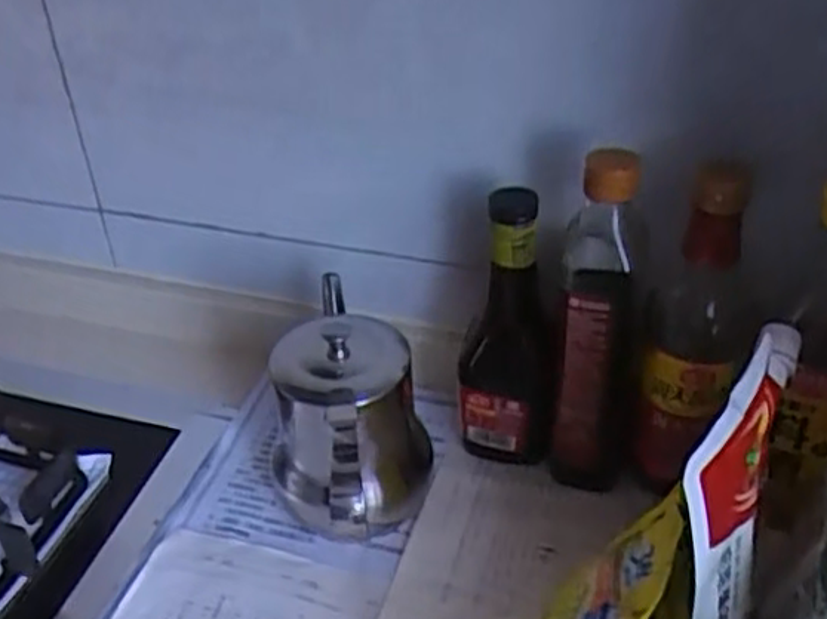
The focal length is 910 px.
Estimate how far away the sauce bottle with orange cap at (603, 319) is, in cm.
59.2
